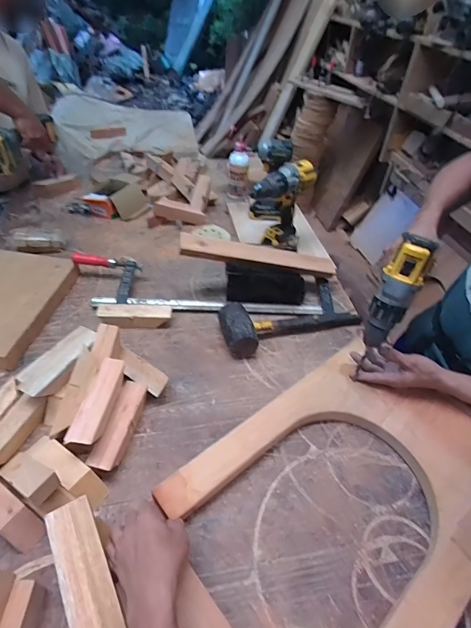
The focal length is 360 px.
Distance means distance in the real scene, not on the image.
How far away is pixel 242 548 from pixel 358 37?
108.74 inches

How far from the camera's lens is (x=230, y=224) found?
116.7 cm

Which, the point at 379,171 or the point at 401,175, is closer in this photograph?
the point at 401,175

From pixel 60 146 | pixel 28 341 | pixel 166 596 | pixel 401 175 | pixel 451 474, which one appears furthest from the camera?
pixel 401 175

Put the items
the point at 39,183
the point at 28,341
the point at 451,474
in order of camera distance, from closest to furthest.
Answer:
the point at 451,474 < the point at 28,341 < the point at 39,183

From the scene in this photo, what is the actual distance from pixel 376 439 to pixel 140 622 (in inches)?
18.46

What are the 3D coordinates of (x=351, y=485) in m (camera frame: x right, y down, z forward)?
(0.192, 0.284, 0.597)

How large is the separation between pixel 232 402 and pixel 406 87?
6.878ft

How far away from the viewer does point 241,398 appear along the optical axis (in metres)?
0.71

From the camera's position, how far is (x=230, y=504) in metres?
0.57

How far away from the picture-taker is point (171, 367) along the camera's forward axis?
74.9 centimetres

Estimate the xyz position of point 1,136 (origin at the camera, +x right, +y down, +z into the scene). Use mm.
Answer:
(-631, -478, 970)

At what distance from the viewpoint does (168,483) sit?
547mm

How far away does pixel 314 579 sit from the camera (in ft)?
1.65

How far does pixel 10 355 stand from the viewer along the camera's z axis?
2.307 ft

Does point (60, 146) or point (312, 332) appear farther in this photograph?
point (60, 146)

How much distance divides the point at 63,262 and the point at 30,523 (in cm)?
60.0

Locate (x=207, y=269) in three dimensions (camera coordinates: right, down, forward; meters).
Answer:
(-0.081, -0.128, 1.032)

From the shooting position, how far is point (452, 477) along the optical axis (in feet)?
1.91

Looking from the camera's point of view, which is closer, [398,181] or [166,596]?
[166,596]

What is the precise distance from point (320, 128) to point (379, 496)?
262.4 cm

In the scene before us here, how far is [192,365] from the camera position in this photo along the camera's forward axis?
2.492 ft

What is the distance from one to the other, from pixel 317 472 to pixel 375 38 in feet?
7.82
